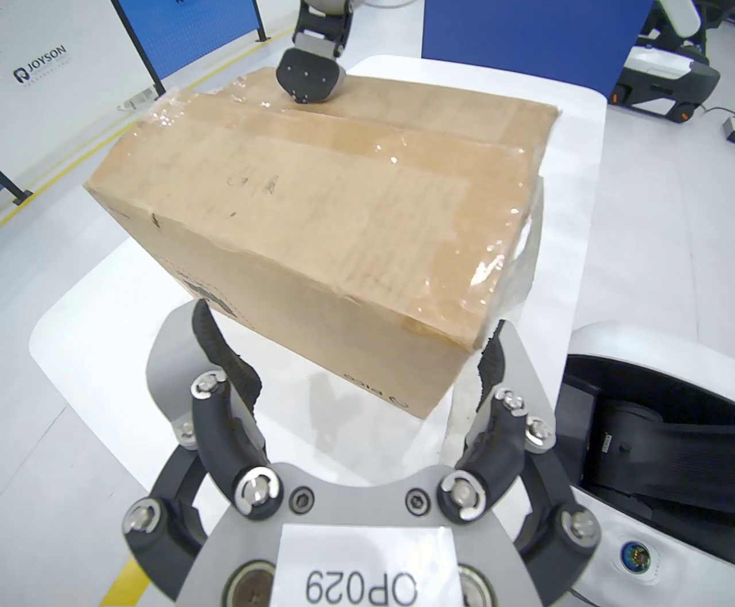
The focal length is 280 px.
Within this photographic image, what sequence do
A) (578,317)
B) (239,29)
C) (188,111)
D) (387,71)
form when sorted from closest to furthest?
1. (188,111)
2. (387,71)
3. (578,317)
4. (239,29)

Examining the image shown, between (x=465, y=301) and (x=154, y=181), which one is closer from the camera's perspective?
(x=465, y=301)

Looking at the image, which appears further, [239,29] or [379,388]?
[239,29]

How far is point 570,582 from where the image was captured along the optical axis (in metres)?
0.05

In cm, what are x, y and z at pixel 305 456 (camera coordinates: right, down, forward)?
(-4.5, 12.8, 23.8)

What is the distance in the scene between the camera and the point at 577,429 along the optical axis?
60.8 cm

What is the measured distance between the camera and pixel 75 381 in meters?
0.29

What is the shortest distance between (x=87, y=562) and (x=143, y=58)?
10.838ft

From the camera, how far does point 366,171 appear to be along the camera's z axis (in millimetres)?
159

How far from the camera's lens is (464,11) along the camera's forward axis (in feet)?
2.54

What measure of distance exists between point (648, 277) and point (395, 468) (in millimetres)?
1448

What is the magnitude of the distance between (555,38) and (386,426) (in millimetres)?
1142

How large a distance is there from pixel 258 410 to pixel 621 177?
2.02m

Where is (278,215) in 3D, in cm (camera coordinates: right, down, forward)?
(-4.4, -5.4, 15.5)

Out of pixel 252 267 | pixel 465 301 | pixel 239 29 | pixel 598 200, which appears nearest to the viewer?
pixel 465 301

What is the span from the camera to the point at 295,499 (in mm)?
58

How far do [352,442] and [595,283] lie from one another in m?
1.29

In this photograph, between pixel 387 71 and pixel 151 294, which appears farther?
pixel 387 71

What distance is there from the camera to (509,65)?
82.1 cm

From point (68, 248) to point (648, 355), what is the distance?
2381 millimetres

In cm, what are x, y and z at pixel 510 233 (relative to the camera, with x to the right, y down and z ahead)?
(7.3, -3.6, 12.9)

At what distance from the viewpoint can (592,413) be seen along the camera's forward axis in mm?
623

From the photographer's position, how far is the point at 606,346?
60.0 centimetres
